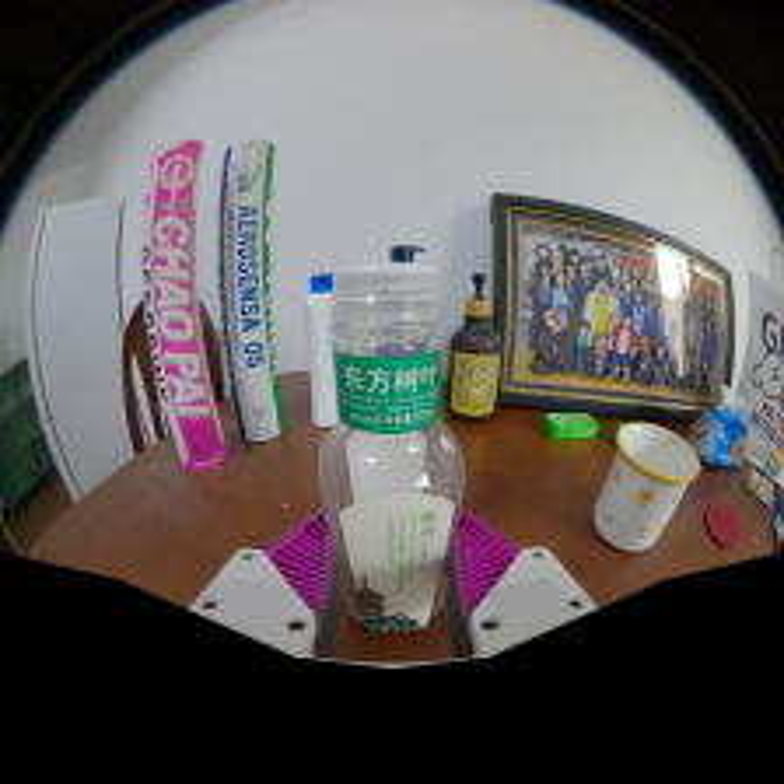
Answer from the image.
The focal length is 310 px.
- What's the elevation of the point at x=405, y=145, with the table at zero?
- 46.3 centimetres
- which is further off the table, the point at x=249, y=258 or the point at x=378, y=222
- the point at x=378, y=222
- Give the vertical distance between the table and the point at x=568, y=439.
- 0.0 centimetres
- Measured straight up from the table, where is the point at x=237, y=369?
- 10.3 centimetres
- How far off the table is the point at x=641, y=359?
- 10.2 centimetres
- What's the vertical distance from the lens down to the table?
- 20.5 centimetres
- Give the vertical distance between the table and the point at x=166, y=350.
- 14.8 centimetres
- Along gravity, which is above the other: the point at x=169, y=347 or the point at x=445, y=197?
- the point at x=445, y=197
